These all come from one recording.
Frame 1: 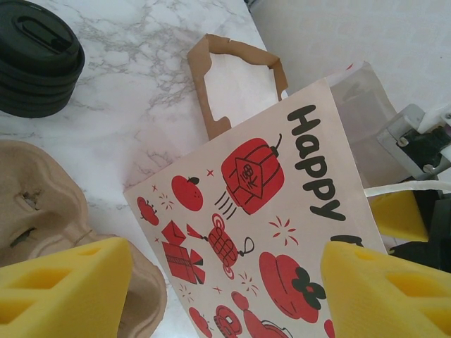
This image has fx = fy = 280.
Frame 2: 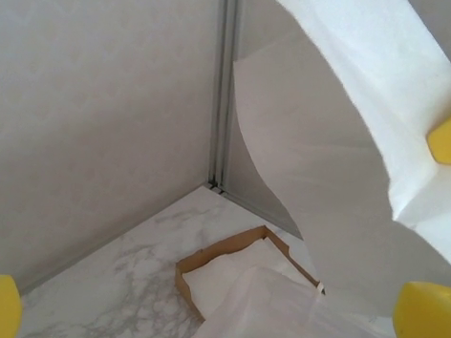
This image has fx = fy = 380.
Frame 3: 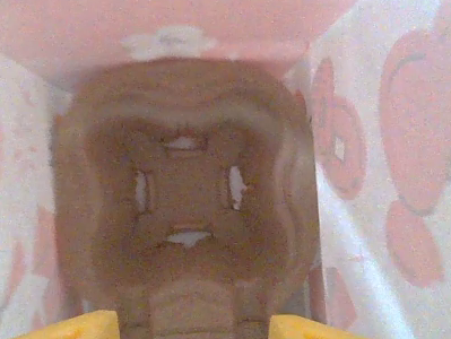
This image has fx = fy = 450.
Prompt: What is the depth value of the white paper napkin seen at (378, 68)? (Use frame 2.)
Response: 16.9 centimeters

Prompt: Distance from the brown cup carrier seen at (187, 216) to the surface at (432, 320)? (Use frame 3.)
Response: 13.2 centimeters

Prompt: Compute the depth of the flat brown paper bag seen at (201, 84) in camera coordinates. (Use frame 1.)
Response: 45.0 centimeters

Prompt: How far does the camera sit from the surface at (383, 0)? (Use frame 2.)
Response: 17.6 centimeters

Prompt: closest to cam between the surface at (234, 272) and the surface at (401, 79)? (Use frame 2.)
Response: the surface at (401, 79)

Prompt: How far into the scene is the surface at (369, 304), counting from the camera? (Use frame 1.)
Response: 6.5 centimeters

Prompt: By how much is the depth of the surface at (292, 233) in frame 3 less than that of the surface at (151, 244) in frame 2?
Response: 54.6 centimeters

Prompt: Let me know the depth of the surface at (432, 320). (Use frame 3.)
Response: 11.1 centimeters

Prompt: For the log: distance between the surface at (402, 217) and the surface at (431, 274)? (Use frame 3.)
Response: 1.7 centimeters

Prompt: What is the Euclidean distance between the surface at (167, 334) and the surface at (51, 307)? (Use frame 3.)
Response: 4.7 centimeters

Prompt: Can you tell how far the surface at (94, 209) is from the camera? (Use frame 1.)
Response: 30.5 centimeters

